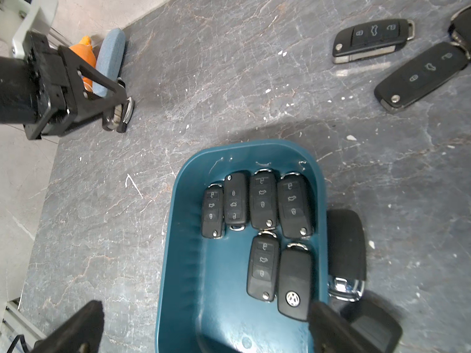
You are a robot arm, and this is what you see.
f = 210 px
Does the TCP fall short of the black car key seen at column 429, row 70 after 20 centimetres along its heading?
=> no
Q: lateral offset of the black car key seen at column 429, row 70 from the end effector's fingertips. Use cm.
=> right by 20.2 centimetres
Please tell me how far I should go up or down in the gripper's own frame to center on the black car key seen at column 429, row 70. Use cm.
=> up by 9.2 centimetres
